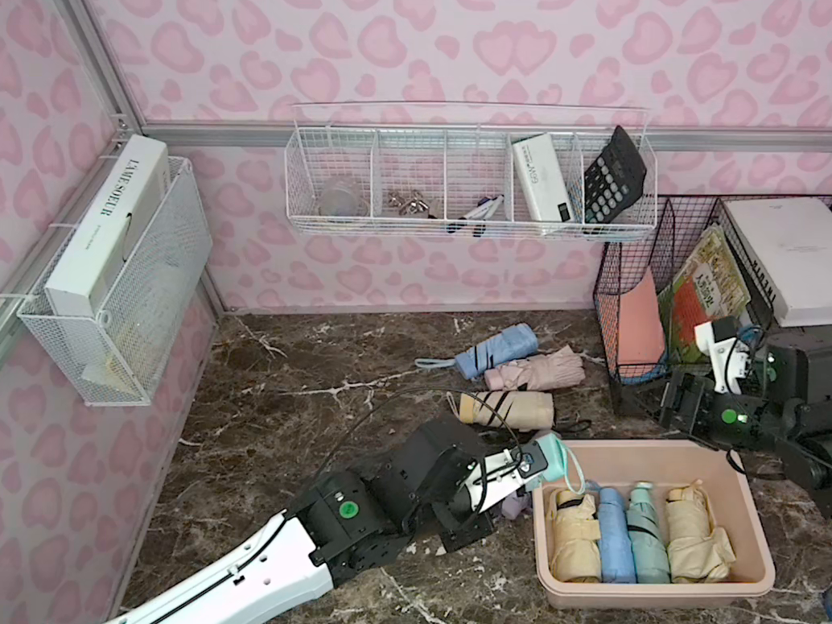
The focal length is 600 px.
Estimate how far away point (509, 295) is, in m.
1.25
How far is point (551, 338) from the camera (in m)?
1.19
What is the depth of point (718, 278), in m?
1.02
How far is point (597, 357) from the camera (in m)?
1.15
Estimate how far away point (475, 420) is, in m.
1.00
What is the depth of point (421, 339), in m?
1.19
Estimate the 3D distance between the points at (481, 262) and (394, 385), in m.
0.30
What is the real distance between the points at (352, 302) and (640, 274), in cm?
59.8
